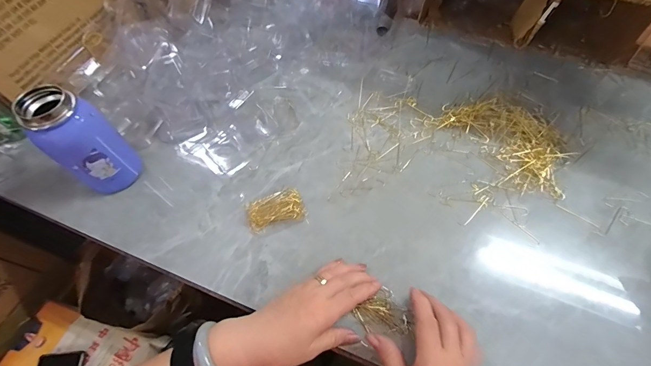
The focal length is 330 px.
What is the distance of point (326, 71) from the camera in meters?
0.589

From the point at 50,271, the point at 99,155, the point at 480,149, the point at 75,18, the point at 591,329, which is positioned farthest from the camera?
the point at 50,271

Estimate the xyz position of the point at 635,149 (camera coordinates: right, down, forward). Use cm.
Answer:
(47.1, -5.1, 47.5)

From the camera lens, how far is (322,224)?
43.6 centimetres

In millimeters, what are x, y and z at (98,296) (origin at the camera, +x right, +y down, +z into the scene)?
(-487, 245, 733)

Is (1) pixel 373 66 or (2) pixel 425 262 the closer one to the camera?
(2) pixel 425 262

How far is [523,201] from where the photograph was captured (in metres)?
0.436

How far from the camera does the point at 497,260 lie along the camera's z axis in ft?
1.308

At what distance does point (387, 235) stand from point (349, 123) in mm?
196

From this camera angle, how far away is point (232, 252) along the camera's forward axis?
42.3 cm

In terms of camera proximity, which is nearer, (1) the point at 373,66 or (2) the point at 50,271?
(1) the point at 373,66

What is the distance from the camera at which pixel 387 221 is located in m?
0.431

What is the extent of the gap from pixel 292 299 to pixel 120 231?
0.268 meters

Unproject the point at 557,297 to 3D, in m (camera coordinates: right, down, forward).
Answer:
(0.272, 0.134, 0.369)

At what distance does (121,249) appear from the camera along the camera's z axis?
1.445ft

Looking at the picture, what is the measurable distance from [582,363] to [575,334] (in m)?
0.029

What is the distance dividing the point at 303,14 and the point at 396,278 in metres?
0.523

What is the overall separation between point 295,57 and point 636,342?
2.041ft

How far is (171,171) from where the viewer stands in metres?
0.493

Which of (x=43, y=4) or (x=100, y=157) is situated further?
(x=43, y=4)

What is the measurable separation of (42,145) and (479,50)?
2.226 ft

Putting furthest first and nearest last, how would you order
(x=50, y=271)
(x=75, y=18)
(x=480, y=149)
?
(x=50, y=271)
(x=75, y=18)
(x=480, y=149)

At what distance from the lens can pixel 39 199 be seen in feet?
1.580
